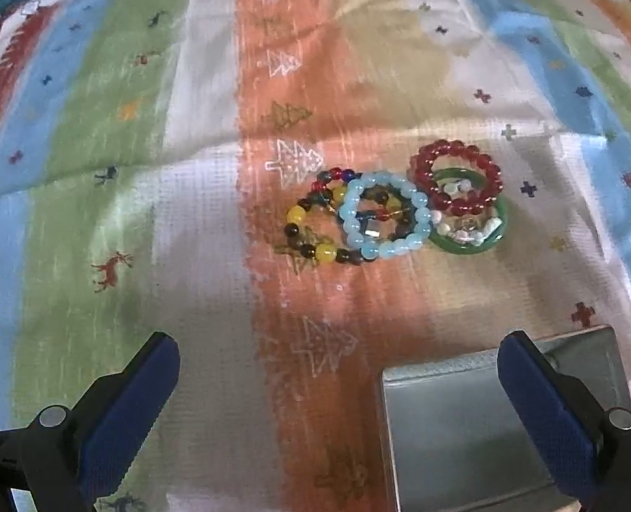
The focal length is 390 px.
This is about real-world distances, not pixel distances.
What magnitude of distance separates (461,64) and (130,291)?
14.51 inches

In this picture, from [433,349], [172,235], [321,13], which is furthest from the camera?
[321,13]

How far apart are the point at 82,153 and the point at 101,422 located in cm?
29.8

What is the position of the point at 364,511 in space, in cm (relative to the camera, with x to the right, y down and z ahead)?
(2.6, 15.0, 19.3)

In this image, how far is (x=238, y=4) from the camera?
38.7 centimetres

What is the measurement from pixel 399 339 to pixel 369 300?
32 mm

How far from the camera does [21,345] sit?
0.725 feet

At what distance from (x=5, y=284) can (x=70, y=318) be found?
7.8 centimetres

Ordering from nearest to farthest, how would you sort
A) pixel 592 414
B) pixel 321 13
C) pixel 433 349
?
pixel 592 414 → pixel 433 349 → pixel 321 13

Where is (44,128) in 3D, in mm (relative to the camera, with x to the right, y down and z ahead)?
(-272, -119, 307)

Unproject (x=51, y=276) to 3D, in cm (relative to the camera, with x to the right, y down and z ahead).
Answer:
(-19.8, 1.9, 24.5)

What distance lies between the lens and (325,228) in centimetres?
27.4

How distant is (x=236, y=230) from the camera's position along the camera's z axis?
26.7 centimetres

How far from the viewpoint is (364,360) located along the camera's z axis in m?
0.24

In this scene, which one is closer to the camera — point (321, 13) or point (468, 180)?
point (468, 180)

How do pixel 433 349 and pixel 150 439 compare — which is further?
pixel 433 349

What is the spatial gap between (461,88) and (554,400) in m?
0.34

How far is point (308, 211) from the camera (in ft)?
0.91

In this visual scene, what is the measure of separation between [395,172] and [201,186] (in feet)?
0.49

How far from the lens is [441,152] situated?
30.0 centimetres

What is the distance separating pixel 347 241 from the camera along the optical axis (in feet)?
0.85

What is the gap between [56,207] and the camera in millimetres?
266

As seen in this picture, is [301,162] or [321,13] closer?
[301,162]
